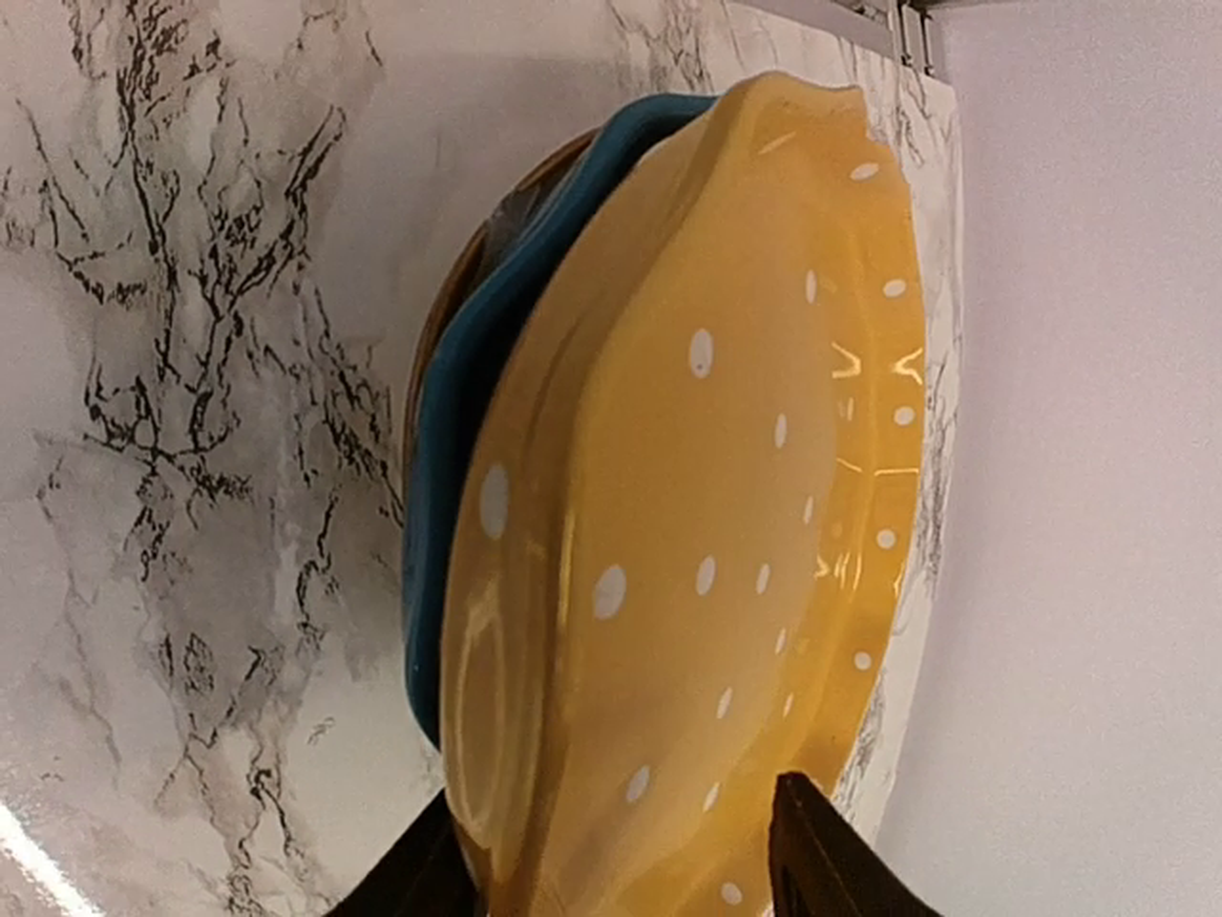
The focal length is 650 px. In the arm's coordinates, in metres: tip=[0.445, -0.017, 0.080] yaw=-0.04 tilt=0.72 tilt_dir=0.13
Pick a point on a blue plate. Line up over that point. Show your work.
Blue plate: at (478, 342)
Going straight down, the gripper lands at: (422, 621)
Gap right in the image ≈ -0.007 m, after correcting for the viewing angle (in raw pixels, the point is right of the landing spot)
Gap up in the image ≈ 0.071 m
Image right, in the arm's axes = (cos(yaw), sin(yaw)) = (cos(-0.04), sin(-0.04)) = (0.999, -0.040)
Image up, in the arm's axes = (-sin(yaw), cos(yaw)) = (0.040, 0.999)
Move = gap right × image right + gap up × image up = -0.007 × (0.999, -0.040) + 0.071 × (0.040, 0.999) = (-0.004, 0.071) m
Target = tip + move = (0.445, -0.017) + (-0.004, 0.071) = (0.441, 0.054) m
Length of the move = √((-0.004)² + 0.071²) = 0.071 m
Lined up already (within 0.02 m)? 0.071 ≥ 0.02, so no
